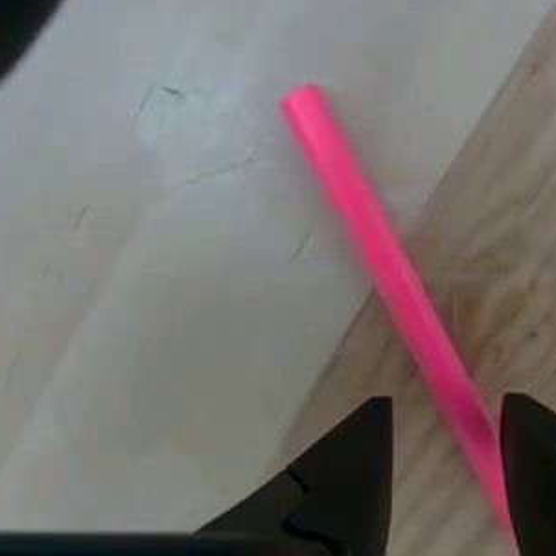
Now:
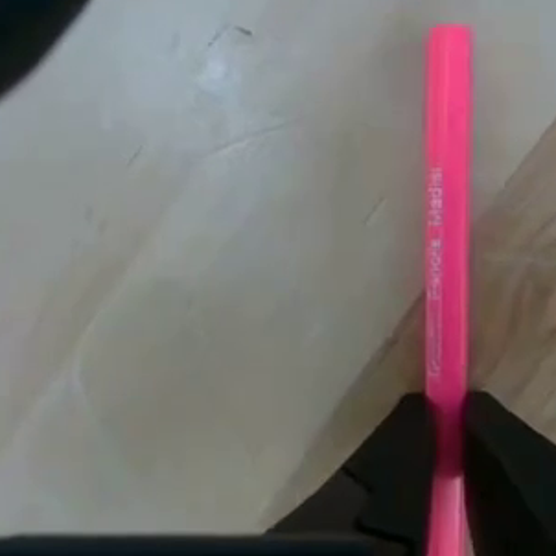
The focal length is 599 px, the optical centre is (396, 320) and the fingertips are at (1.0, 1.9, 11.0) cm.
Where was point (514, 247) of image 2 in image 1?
[437, 266]
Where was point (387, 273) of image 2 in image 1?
[326, 296]
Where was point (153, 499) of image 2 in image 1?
[140, 505]
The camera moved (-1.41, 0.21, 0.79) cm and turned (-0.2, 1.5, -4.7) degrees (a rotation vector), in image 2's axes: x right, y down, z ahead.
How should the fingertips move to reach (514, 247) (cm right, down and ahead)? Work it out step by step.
Same point in image 1: (437, 266)
Lens distortion: small
Corrected for the turn = (437, 266) rotated by (0.2, -1.5, 4.7) degrees = (426, 267)
Parallax in x = 426 − 514 = -88 px
Pixels from centre = 426 − 396 = 30 px
Depth = (focal length × move right − pixels from centre × move ahead) ÷ parallax = (599 × (-1.41) − 30 × 0.79) ÷ (-88) = (-844.59 − 23.7) ÷ (-88) = -868.29 ÷ (-88) = 9.9 cm
Right of the camera = (x − centre x) × depth ÷ focal length = (514 − 396) × 9.9 ÷ 599 = 2.0 cm
Down from the camera = (y − centre y) × depth ÷ focal length = (247 − 320) × 9.9 ÷ 599 = -1.2 cm
From the fingertips = (right, down, depth) − fingertips = (2.0, -1.2, 9.9) − (1.0, 1.9, 11.0) = (1.0, -3.1, -1.1) cm
If I closed now, would that point be between the fingertips? no
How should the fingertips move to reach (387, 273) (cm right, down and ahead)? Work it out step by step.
Same point in image 1: (326, 296)
Lens distortion: small
Corrected for the turn = (326, 296) rotated by (0.2, -1.5, 4.7) degrees = (312, 288)
Parallax in x = 312 − 387 = -75 px
Pixels from centre = 312 − 396 = -84 px
Depth = (focal length × move right − pixels from centre × move ahead) ÷ parallax = (599 × (-1.41) − (-84) × 0.79) ÷ (-75) = (-844.59 − (-66.36)) ÷ (-75) = -778.23 ÷ (-75) = 10.4 cm
Right of the camera = (x − centre x) × depth ÷ focal length = (387 − 396) × 10.4 ÷ 599 = -0.2 cm
Down from the camera = (y − centre y) × depth ÷ focal length = (273 − 320) × 10.4 ÷ 599 = -0.8 cm
From the fingertips = (right, down, depth) − fingertips = (-0.2, -0.8, 10.4) − (1.0, 1.9, 11.0) = (-1.2, -2.7, -0.6) cm
If I closed now, would that point be between the fingertips? no
